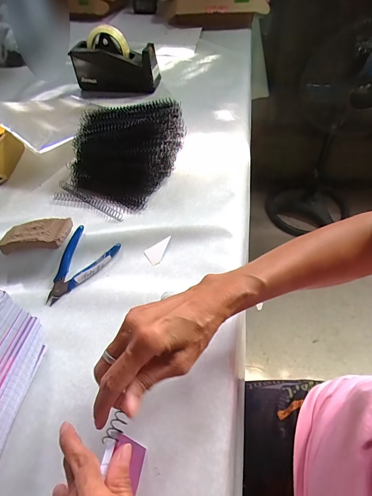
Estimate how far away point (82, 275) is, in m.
0.417
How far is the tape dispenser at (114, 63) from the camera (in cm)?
77.5
